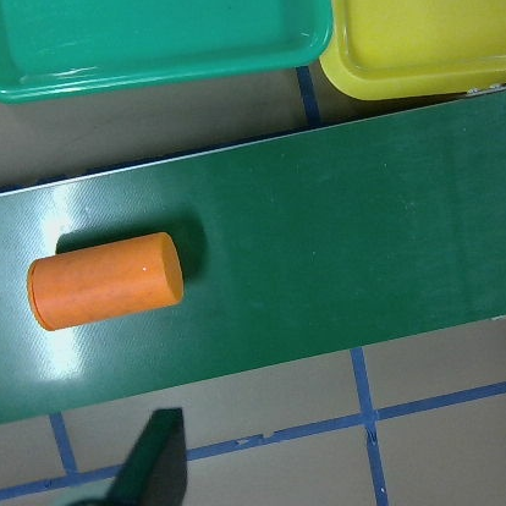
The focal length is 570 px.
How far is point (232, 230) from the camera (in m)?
0.369
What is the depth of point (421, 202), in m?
0.373
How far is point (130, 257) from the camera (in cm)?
33.8
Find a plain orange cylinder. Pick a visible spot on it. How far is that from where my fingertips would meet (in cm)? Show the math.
Where the fingertips would meet: at (353, 417), depth ~ 16.0 cm
Plain orange cylinder: at (128, 276), depth ~ 33.5 cm
Ahead = object depth - fingertip depth = 33.5 - 16.0 = 17.5 cm
Right of the fingertips ~ -11.9 cm
Down from the fingertips ~ -2.0 cm
Total distance = sqrt(ahead**2 + right**2 + down**2) = sqrt(17.5**2 + (-11.9)**2 + (-2.0)**2) = 21.3 cm
